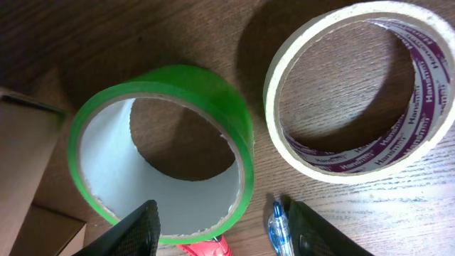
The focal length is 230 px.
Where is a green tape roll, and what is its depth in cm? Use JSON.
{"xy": [163, 148], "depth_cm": 16.0}
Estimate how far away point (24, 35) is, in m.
0.139
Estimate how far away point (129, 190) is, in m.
0.136
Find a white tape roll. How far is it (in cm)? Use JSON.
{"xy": [362, 92], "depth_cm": 13.2}
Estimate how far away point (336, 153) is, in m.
0.146
